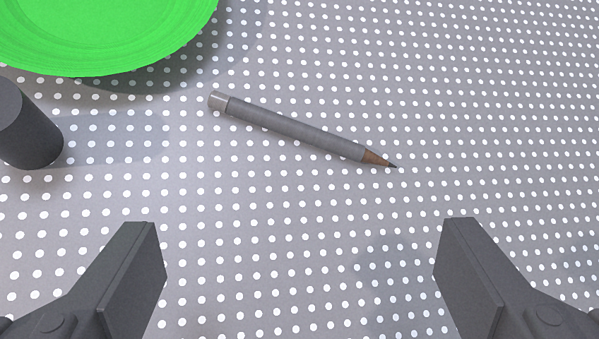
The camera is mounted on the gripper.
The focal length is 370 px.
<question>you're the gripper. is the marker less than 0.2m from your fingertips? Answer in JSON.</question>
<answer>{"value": true}</answer>
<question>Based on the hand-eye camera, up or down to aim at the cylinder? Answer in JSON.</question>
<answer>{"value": "up"}</answer>
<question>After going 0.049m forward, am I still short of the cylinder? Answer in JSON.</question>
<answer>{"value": true}</answer>
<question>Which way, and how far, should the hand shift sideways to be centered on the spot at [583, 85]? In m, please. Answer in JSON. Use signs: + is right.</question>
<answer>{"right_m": 0.229}</answer>
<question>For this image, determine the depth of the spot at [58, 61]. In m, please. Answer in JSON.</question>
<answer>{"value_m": 0.196}</answer>
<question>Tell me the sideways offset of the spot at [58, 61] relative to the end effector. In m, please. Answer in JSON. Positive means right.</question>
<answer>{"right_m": -0.127}</answer>
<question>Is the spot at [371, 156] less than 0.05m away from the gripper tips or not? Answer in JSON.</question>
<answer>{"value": false}</answer>
